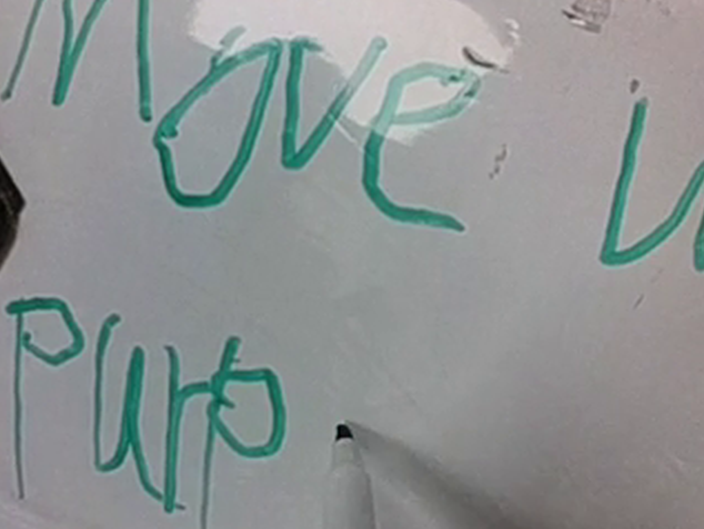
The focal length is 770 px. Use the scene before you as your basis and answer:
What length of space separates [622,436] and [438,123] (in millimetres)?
60

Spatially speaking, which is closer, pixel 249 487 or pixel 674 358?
pixel 674 358

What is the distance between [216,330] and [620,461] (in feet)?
0.248

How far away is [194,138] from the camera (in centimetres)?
13.1

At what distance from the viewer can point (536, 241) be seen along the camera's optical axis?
118 mm

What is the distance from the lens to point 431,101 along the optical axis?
0.387 ft

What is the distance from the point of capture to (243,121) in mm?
127

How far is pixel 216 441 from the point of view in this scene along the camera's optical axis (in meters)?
0.144

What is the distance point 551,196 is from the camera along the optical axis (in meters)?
0.116

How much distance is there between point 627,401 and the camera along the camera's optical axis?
119mm

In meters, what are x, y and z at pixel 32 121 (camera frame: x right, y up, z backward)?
(-0.062, 0.029, -0.139)

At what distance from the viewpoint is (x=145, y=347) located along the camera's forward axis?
0.144m

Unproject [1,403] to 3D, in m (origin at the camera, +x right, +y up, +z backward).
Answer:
(-0.079, -0.030, -0.159)

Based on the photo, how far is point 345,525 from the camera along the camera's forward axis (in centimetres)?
11.0

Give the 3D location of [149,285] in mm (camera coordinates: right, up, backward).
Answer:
(-38, -4, -140)

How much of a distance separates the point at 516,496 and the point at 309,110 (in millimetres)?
75

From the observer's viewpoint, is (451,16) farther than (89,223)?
No

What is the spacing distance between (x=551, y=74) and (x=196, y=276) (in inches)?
2.78

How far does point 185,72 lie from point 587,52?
67 millimetres

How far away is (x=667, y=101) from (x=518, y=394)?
0.053 meters

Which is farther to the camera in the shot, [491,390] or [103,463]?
[103,463]
